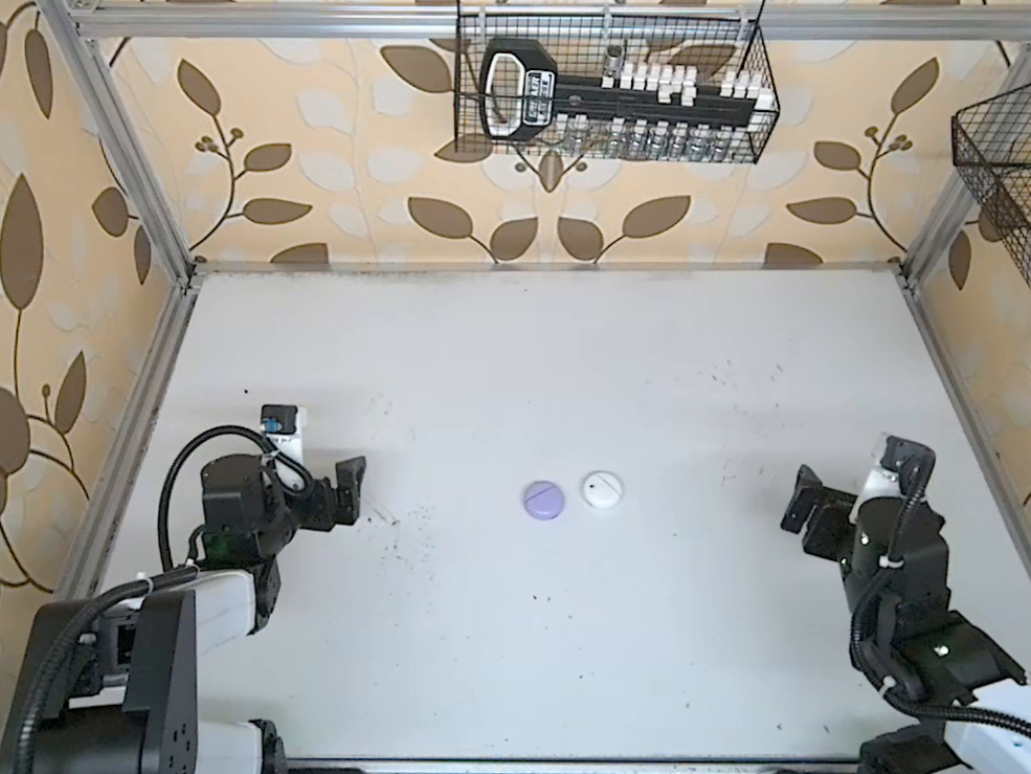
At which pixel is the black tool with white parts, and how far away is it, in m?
(524, 90), 0.847 m
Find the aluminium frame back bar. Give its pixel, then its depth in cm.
(85, 19), 93.2 cm
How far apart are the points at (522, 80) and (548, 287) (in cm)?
43.2
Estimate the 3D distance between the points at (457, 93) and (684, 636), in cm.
64.9
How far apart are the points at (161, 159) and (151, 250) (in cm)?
16.4
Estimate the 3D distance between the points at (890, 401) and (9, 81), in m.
1.158
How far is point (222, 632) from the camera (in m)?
0.610
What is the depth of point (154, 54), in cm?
99.0
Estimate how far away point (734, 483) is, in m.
0.989
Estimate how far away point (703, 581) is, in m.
0.906
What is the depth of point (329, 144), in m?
1.087
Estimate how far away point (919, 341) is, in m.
1.133
